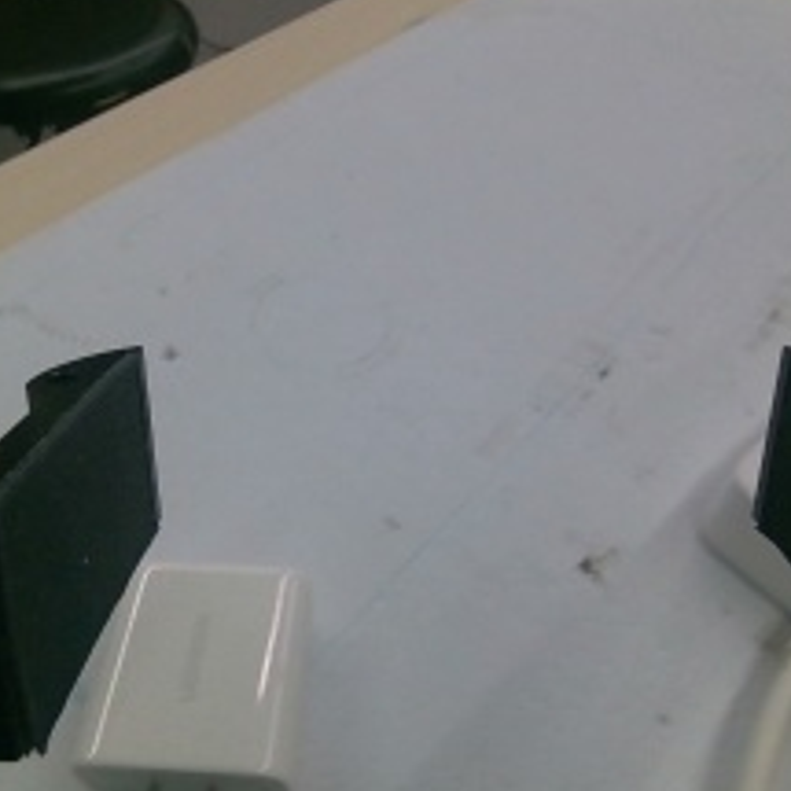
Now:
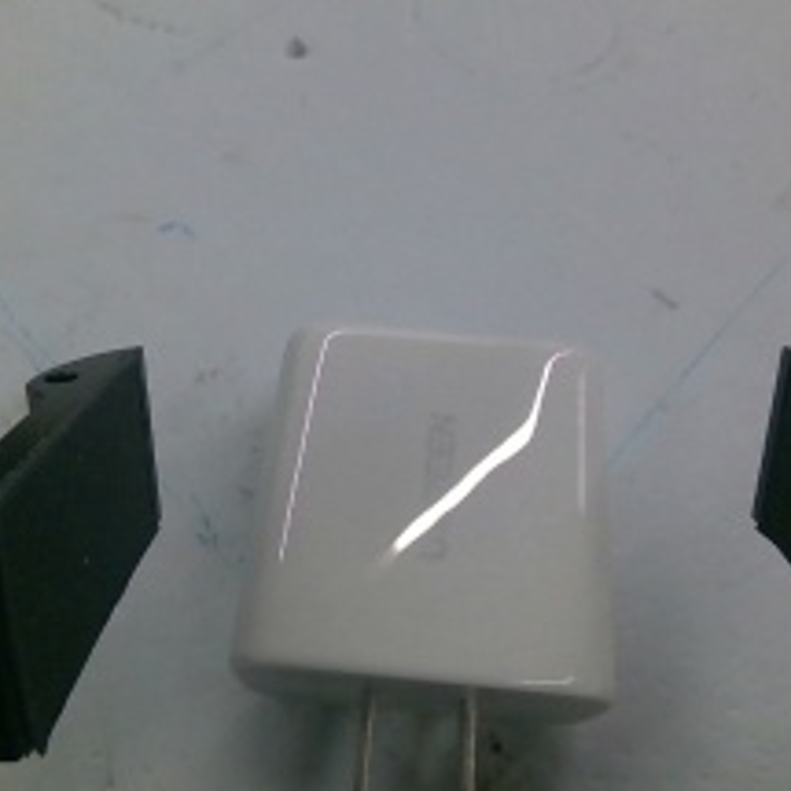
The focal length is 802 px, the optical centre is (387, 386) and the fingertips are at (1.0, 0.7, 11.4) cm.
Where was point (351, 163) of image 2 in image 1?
[198, 436]
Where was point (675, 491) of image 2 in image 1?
[383, 652]
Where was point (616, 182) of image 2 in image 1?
[372, 440]
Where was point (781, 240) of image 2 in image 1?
[476, 477]
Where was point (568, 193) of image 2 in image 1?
[339, 450]
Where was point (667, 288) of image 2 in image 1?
[395, 515]
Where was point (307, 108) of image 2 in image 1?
[172, 400]
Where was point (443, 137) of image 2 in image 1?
[261, 415]
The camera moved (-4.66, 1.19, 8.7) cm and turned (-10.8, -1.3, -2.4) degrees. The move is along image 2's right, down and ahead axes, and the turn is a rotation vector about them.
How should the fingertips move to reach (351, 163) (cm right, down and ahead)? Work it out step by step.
Match in image 1: (198, 436)
Lens distortion: small
Without the rotation = (198, 436) rotated by (10.8, 1.3, 2.4) degrees = (217, 277)
Parallax in x = 217 − 351 = -134 px
Pixels from centre = 217 − 387 = -170 px
Depth = (focal length × move right − pixels from centre × move ahead) ÷ parallax = (802 × (-4.66) − (-170) × 8.7) ÷ (-134) = (-3737.32 − (-1479)) ÷ (-134) = -2258.32 ÷ (-134) = 16.9 cm
Right of the camera = (x − centre x) × depth ÷ focal length = (351 − 387) × 16.9 ÷ 802 = -0.8 cm
Down from the camera = (y − centre y) × depth ÷ focal length = (163 − 386) × 16.9 ÷ 802 = -4.7 cm
Offset = (right, down, depth) − fingertips = (-0.8, -4.7, 16.9) − (1.0, 0.7, 11.4) = (-1.8, -5.4, 5.5) cm
Between the fingers? no
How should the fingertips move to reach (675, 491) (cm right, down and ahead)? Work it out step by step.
Match in image 1: (383, 652)
Lens distortion: small
Without the rotation = (383, 652) rotated by (10.8, 1.3, 2.4) degrees = (393, 492)
Parallax in x = 393 − 675 = -282 px
Pixels from centre = 393 − 387 = 6 px
Depth = (focal length × move right − pixels from centre × move ahead) ÷ parallax = (802 × (-4.66) − 6 × 8.7) ÷ (-282) = (-3737.32 − 52.2) ÷ (-282) = -3789.52 ÷ (-282) = 13.4 cm
Right of the camera = (x − centre x) × depth ÷ focal length = (675 − 387) × 13.4 ÷ 802 = 4.8 cm
Down from the camera = (y − centre y) × depth ÷ focal length = (491 − 386) × 13.4 ÷ 802 = 1.8 cm
Offset = (right, down, depth) − fingertips = (4.8, 1.8, 13.4) − (1.0, 0.7, 11.4) = (3.8, 1.1, 2.0) cm
Between the fingers? no
